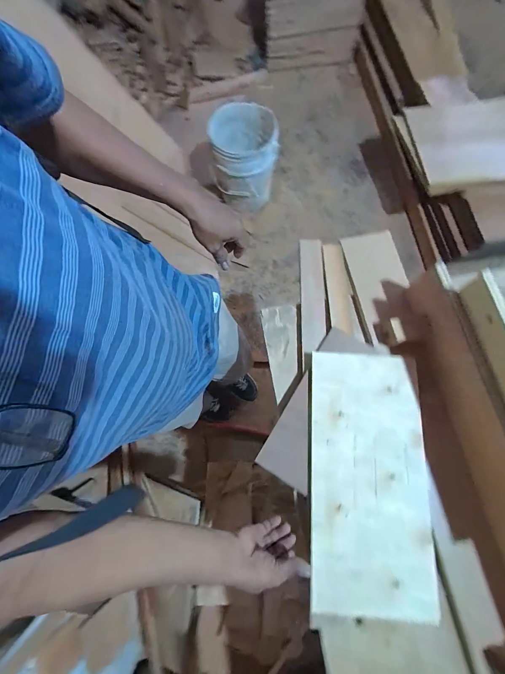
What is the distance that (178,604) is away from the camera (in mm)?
967

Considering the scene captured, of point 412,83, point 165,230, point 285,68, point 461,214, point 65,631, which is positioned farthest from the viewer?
point 285,68

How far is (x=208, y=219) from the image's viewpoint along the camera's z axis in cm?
41.7

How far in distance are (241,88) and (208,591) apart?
266.5 centimetres

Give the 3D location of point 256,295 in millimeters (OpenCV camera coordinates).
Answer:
(19, -220, 1445)

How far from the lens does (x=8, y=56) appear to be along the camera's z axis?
0.598 ft

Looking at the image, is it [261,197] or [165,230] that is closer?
[165,230]

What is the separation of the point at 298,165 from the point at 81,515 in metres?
1.88

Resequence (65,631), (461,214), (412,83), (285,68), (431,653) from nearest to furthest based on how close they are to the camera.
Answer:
1. (431,653)
2. (65,631)
3. (461,214)
4. (412,83)
5. (285,68)

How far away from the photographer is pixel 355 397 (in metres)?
0.51

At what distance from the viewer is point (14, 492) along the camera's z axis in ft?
0.62

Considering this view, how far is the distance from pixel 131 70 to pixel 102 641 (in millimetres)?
2789

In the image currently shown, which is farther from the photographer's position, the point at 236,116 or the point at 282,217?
the point at 282,217

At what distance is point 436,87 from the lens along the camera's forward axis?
1410mm

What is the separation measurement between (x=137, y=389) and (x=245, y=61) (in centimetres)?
253.1

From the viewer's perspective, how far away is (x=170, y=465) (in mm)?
1205

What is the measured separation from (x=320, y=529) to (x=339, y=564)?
0.06 metres

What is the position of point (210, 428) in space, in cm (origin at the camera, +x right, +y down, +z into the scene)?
(-18.9, 41.2, 124.2)

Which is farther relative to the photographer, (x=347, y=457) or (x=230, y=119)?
(x=230, y=119)

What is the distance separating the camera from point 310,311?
1.884 ft

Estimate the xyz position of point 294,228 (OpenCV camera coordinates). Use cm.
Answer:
(23.6, -61.6, 156.3)

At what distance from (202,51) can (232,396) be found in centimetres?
217.8

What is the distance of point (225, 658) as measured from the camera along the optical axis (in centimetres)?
86.8
